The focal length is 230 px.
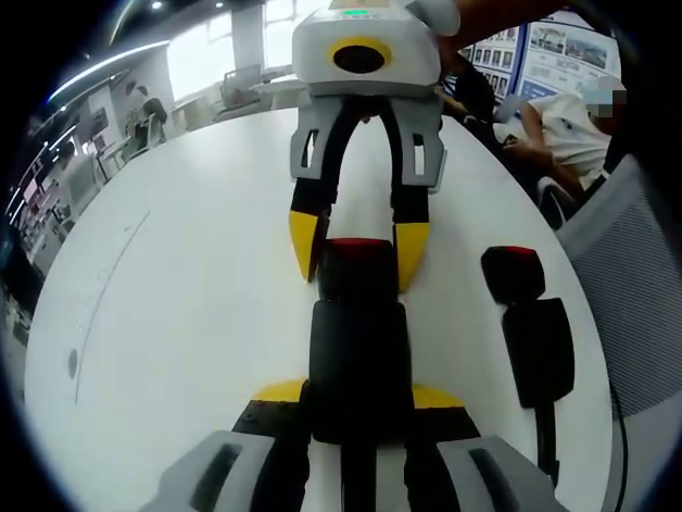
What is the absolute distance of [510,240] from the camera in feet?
0.630

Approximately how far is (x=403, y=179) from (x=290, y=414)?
0.446 ft

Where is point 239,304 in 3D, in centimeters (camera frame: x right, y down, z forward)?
(-7.5, 3.4, 15.6)

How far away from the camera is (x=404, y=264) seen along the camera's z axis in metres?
0.145

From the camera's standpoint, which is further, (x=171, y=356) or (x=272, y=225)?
(x=272, y=225)

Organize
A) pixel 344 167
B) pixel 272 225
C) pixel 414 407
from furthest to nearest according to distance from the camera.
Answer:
pixel 344 167 → pixel 272 225 → pixel 414 407

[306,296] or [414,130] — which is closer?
[414,130]

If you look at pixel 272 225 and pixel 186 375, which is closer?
pixel 186 375

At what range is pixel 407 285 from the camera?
16.2 cm

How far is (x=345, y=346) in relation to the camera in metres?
0.105

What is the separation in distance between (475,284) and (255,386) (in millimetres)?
174

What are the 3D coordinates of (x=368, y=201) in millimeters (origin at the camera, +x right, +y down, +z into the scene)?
(27, -55, 229)

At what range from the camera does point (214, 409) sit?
0.106 meters

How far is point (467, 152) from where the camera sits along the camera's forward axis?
33.6cm

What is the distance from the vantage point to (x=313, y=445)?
9.4 centimetres

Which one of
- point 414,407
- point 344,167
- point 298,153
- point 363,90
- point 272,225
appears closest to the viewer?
point 414,407

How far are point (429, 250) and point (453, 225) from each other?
4.8 cm

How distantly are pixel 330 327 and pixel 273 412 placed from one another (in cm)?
5.1

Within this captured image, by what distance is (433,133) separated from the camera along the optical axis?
0.123 m

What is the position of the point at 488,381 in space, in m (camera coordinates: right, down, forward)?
(0.094, 0.078, 0.110)

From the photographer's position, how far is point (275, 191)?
25.0 centimetres

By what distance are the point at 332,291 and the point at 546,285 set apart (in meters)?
0.200

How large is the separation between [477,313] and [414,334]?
0.173 feet
